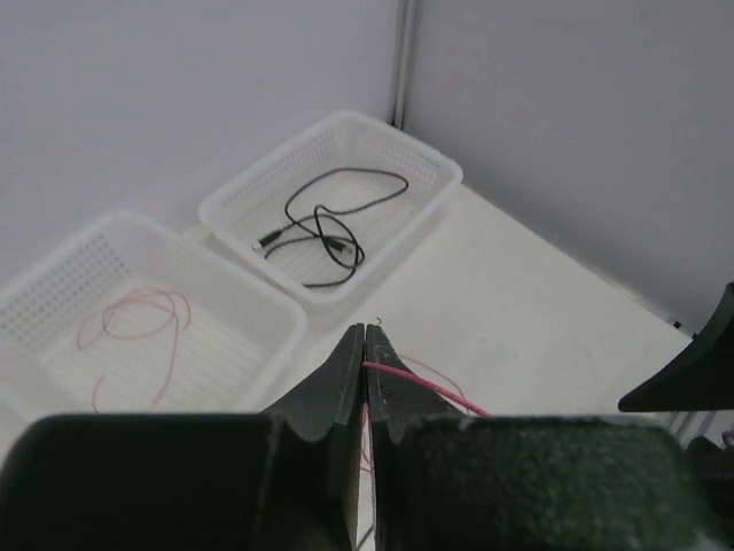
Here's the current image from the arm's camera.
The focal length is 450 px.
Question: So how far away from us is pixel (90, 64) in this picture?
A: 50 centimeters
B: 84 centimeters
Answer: A

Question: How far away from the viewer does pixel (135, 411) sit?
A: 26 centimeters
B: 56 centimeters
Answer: B

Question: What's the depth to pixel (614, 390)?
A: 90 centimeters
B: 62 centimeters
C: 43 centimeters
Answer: B

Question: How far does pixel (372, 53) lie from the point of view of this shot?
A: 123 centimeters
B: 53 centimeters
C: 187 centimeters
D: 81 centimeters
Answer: D

